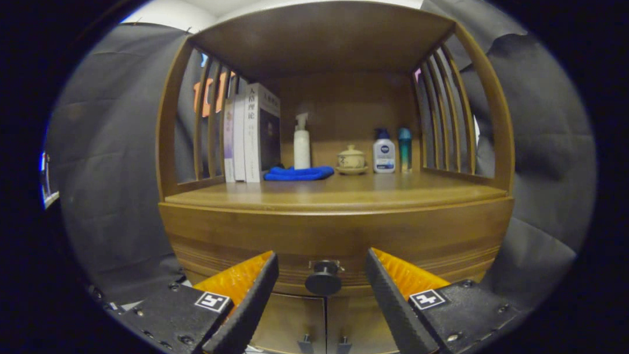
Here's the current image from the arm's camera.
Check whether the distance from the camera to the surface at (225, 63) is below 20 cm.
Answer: no
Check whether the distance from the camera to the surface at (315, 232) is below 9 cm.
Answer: no
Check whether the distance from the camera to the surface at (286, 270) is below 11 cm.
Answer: no
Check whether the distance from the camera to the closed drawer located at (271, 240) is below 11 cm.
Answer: no
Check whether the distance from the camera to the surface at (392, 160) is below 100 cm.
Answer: yes
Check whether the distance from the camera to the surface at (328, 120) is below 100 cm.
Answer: yes
